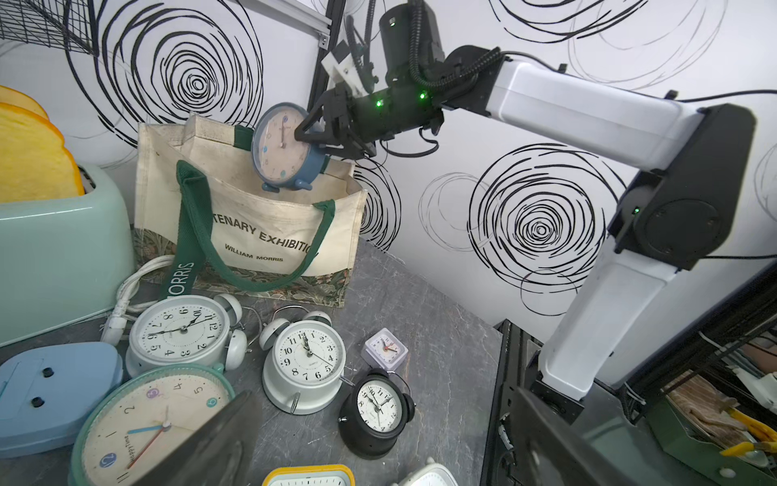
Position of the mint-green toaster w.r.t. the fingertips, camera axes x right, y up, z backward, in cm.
(-34.7, 5.6, -19.8)
